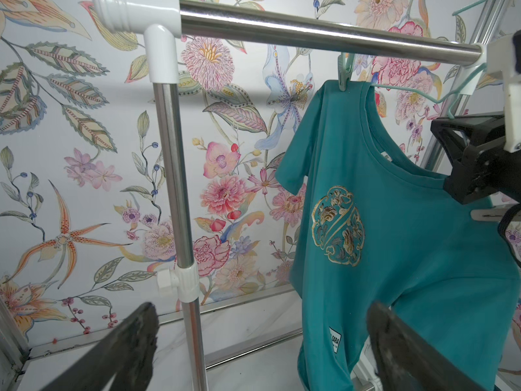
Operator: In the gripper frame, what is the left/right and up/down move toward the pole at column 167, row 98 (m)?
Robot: 0.080 meters to the left; 0.070 meters up
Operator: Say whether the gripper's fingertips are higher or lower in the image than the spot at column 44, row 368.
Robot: higher
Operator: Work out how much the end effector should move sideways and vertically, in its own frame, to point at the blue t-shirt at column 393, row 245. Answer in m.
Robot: 0.192 meters to the right; 0.125 meters down
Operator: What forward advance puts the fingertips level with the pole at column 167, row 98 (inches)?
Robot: 5.3 inches
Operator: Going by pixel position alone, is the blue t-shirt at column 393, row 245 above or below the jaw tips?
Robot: above
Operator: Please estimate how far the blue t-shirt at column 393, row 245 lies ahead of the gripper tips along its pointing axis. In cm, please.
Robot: 19.2 centimeters
